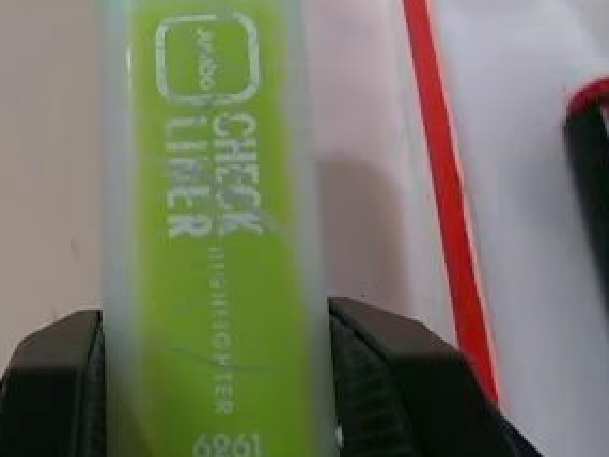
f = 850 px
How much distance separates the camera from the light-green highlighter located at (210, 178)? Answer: ~91 mm
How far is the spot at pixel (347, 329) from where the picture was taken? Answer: ~89 mm
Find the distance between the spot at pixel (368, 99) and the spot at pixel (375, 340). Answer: ~104 mm
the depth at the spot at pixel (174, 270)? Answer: ~88 mm
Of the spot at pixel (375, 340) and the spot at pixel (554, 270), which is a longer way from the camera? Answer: the spot at pixel (554, 270)
